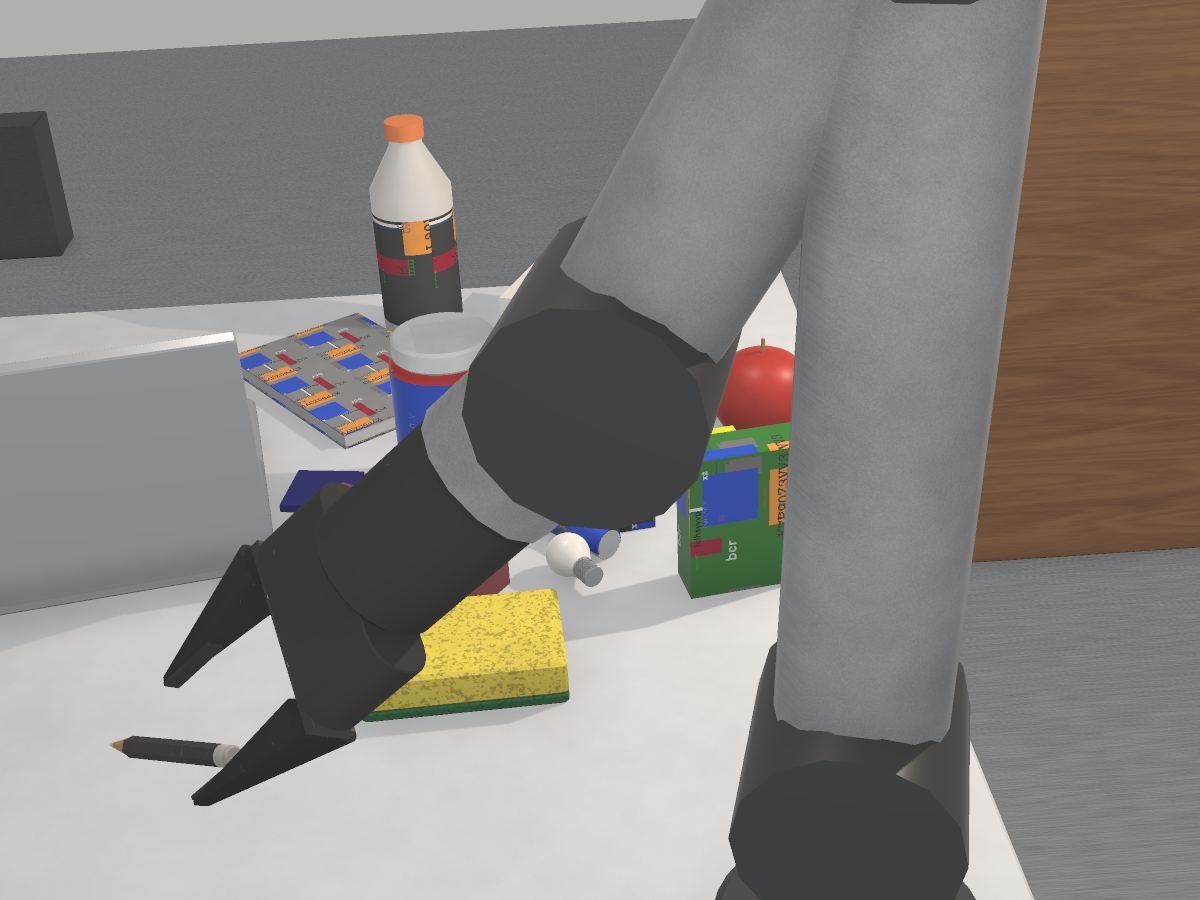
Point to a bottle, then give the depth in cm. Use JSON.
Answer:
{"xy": [414, 227], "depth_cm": 121.9}

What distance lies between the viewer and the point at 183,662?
70.6cm

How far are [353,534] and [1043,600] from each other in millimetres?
1902

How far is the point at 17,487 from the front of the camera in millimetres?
869

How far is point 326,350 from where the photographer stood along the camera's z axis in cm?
123.8

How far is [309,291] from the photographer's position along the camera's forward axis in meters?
3.484

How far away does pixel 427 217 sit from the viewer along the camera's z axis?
1218mm

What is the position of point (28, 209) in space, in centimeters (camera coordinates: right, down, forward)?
(-134.0, -56.4, 366.9)

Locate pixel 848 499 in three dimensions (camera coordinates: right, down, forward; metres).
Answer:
(0.084, 0.017, 0.531)

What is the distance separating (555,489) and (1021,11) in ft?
0.748

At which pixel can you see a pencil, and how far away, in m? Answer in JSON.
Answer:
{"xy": [177, 751], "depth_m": 0.695}

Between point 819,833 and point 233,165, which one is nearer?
point 819,833

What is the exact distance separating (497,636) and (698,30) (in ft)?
1.480

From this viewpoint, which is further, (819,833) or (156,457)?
(156,457)

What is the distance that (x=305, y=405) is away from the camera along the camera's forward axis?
1157mm

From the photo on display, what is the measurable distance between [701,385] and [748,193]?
0.072 m

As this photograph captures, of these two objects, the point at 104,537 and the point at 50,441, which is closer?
the point at 50,441

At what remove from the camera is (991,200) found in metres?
0.479

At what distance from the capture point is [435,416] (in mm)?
598
